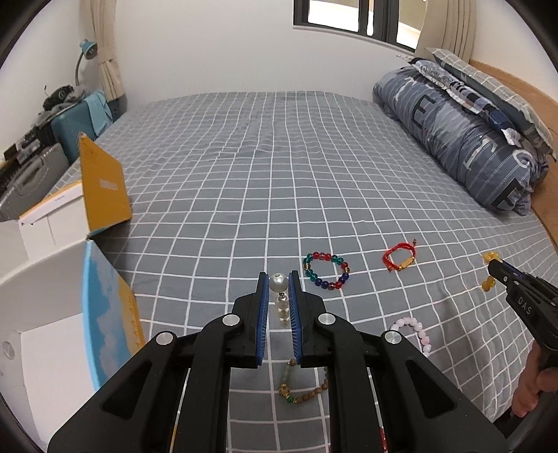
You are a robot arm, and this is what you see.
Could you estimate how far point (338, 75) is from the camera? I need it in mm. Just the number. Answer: 863
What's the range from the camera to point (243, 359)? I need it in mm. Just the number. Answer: 61
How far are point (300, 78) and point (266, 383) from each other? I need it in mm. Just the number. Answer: 1168
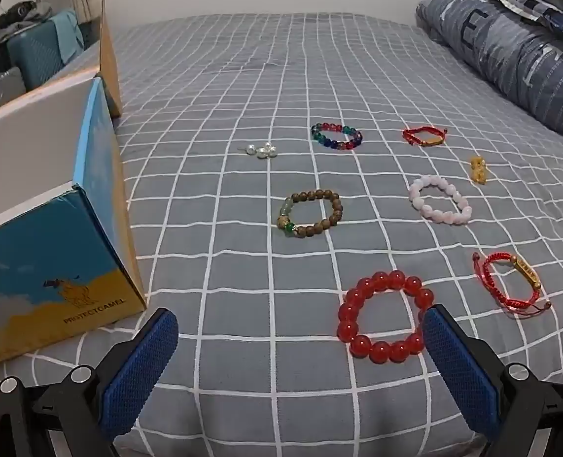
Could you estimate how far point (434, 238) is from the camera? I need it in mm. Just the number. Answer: 248
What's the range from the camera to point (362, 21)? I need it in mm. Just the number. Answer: 951
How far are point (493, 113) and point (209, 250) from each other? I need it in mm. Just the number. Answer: 633
